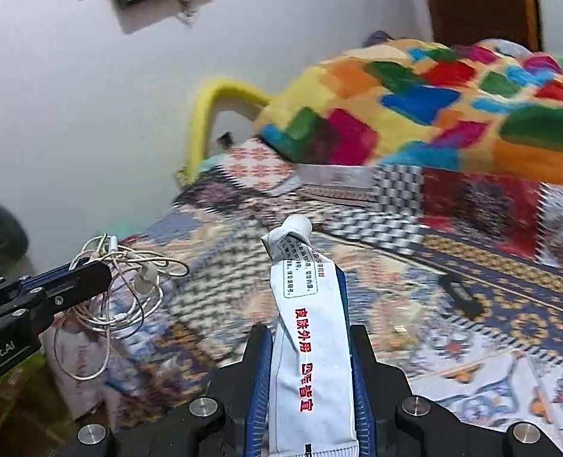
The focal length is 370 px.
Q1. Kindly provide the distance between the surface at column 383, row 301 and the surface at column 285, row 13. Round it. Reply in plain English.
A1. About 163 centimeters, straight-line.

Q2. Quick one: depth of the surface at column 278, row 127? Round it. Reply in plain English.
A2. Somewhere near 88 centimeters.

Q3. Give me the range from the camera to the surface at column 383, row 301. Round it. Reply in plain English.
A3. I'd estimate 42 centimeters.

